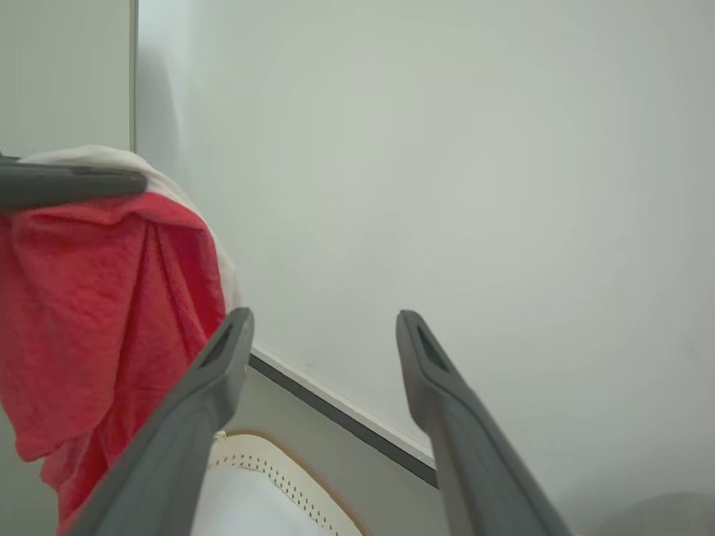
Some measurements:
proximity winner the held garment seen at (100,312) vs the point at (270,65)	the held garment seen at (100,312)
estimated 3D distance, the held garment seen at (100,312) to the point at (286,206)	66cm
the point at (36,208) depth estimate	14cm
the point at (623,312)–the point at (36,208) distance	61cm
camera range gap the point at (286,206) over the point at (437,164)	20cm
range to the point at (623,312)	49cm
the point at (486,94) camera depth	55cm
